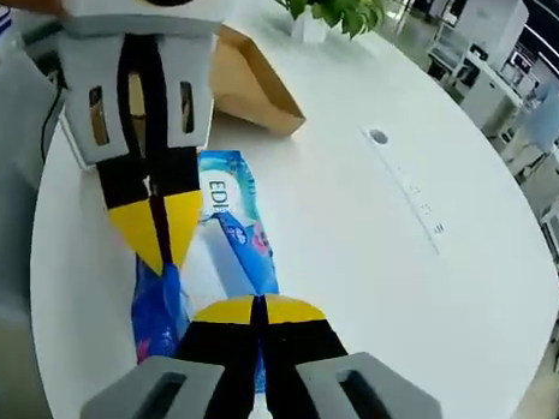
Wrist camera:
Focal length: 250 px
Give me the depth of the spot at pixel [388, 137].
I'd say 468mm.
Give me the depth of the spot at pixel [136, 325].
I'd say 112mm.
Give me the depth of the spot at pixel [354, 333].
I'd say 264mm.
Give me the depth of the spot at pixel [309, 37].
I'd say 641mm.
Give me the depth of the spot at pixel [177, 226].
I'd say 120mm.
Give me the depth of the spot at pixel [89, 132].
I'd say 82mm.
